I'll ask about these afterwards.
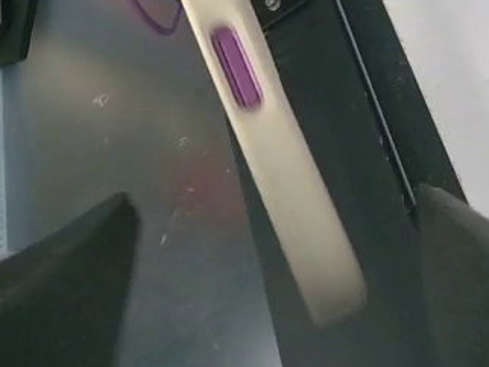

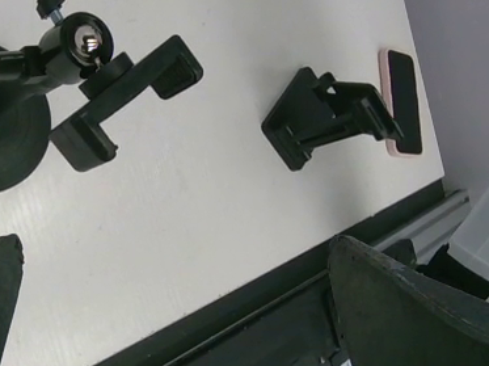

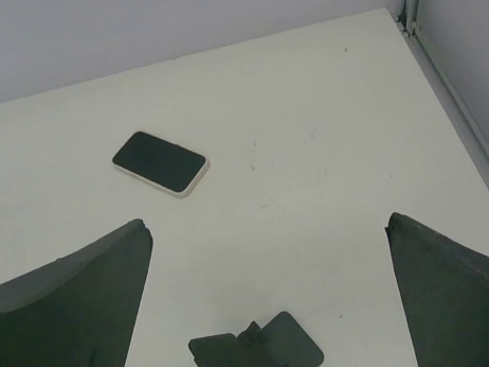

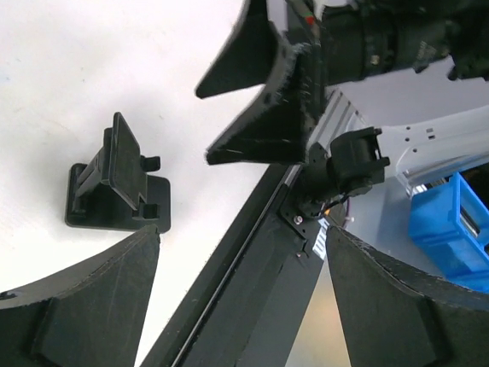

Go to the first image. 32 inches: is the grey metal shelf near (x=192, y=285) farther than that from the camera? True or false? False
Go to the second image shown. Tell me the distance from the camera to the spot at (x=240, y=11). Looks like 21.7 inches.
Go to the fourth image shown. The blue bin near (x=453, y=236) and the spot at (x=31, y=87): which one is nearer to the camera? The spot at (x=31, y=87) is closest.
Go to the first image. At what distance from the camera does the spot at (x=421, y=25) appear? The camera is 16.4 inches from the spot at (x=421, y=25).
